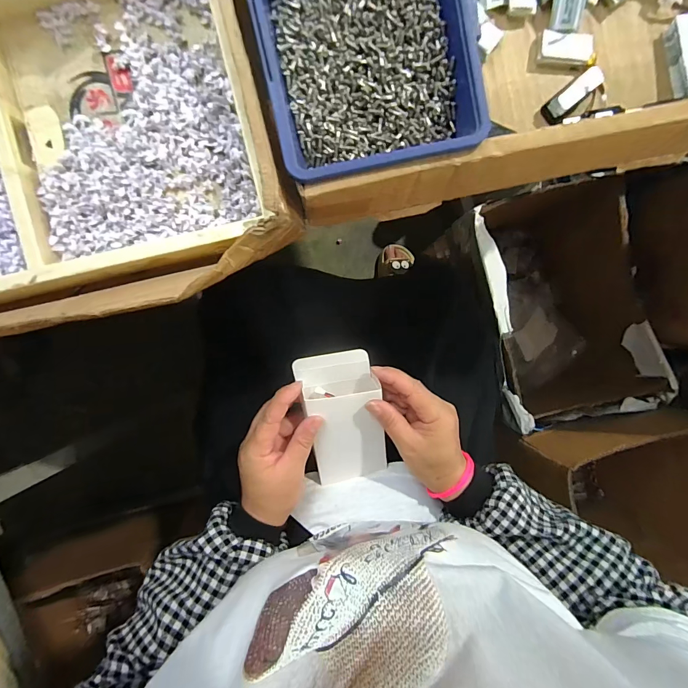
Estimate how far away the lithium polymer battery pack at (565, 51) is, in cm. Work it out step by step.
Edge pixels: (538, 48), (595, 54)
Physical span ~ 4.1 cm
Span in pixels = sqrt((595 - 538)**2 + (54 - 48)**2) = 57 px
Focal length ~ 360 px
Depth = focal length * physical span / span in pixels = 360 * 4.1 / 57 = 25.9 cm
